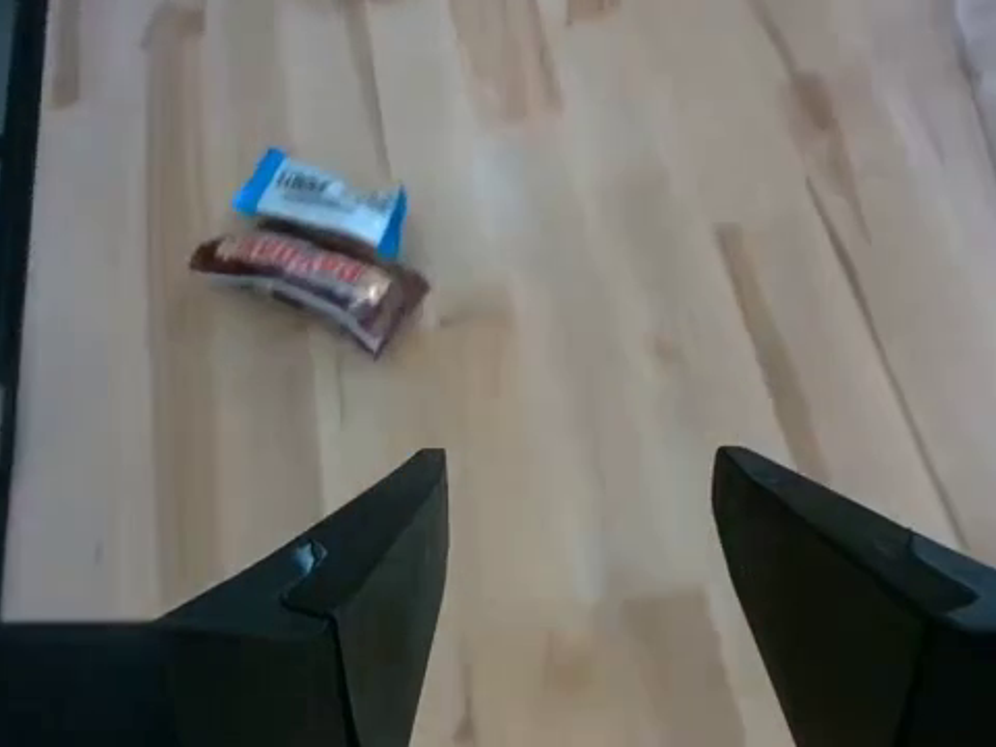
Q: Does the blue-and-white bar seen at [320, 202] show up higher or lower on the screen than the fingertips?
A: Higher
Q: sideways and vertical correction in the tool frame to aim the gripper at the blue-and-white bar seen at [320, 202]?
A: Left by 103mm / up by 21mm
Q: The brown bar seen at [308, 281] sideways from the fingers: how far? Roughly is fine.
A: Left by 103mm
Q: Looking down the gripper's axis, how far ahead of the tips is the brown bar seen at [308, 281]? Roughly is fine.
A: 171mm
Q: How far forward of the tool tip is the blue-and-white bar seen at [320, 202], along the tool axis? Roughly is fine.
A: 200mm
